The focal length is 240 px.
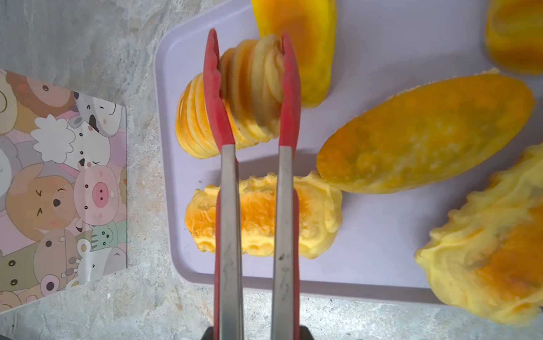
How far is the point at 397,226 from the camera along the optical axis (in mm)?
198

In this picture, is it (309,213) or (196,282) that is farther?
(196,282)

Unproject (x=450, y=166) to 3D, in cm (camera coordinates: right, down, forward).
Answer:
(10.7, -0.1, 15.3)

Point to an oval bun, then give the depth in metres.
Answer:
(423, 136), 0.151 metres

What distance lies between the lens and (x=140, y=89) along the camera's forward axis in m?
0.32

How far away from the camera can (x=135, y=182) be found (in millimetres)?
311

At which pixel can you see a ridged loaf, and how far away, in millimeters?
(252, 95), 133 millimeters

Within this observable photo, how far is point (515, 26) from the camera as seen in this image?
0.16 metres

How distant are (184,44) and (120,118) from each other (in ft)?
0.41

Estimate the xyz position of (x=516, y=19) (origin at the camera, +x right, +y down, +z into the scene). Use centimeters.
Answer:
(14.2, -8.0, 16.3)

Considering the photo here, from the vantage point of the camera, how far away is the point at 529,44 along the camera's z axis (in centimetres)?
16.2

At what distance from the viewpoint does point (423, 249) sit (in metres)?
0.16

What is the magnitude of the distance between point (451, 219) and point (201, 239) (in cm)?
19.4

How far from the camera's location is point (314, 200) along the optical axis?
18.6 cm

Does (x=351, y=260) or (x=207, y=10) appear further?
(x=207, y=10)

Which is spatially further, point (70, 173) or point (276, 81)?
point (70, 173)

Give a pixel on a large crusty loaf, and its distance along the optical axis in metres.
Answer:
[526,232], 0.138 metres

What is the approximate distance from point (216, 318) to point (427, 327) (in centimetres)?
19.7

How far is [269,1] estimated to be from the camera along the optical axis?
0.20m

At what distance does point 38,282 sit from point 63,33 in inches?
13.90
